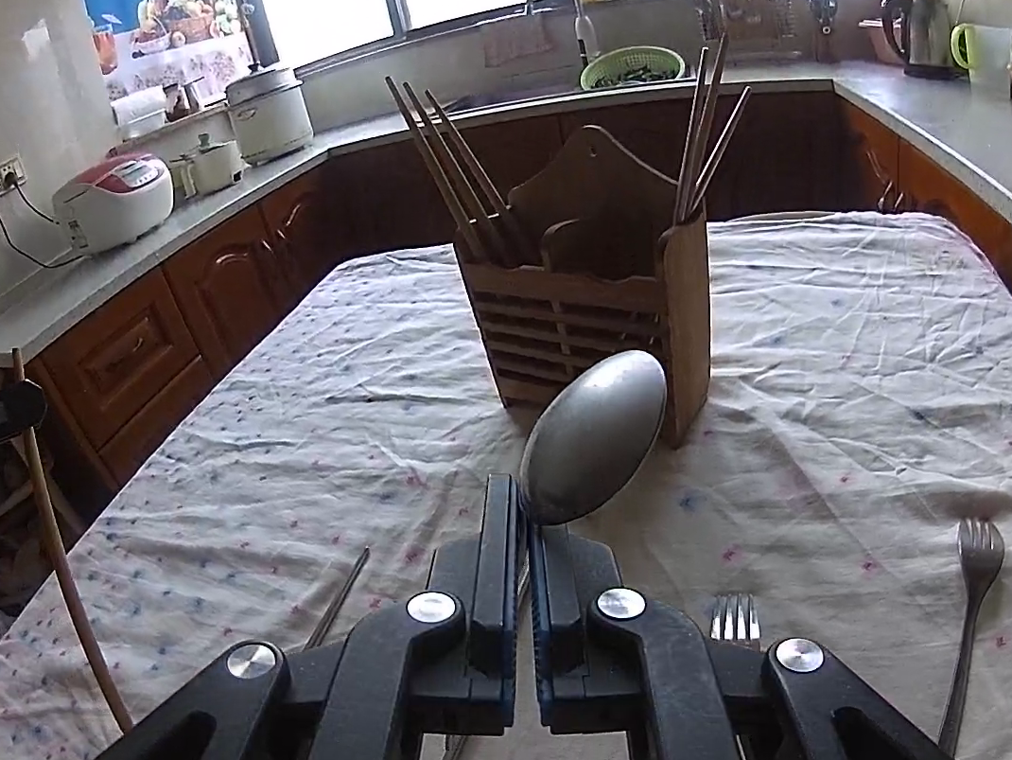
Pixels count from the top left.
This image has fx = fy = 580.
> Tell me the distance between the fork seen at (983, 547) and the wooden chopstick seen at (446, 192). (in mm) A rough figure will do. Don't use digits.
three hundred eighty-two millimetres
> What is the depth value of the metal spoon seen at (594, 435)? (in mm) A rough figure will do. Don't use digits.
one hundred seven millimetres
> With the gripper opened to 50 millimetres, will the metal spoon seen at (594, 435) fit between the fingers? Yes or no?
yes
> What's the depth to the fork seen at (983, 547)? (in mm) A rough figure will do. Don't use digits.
two hundred fourteen millimetres
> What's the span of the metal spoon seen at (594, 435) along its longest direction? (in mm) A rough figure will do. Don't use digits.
forty millimetres
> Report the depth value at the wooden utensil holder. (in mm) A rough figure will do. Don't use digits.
three hundred seventy millimetres
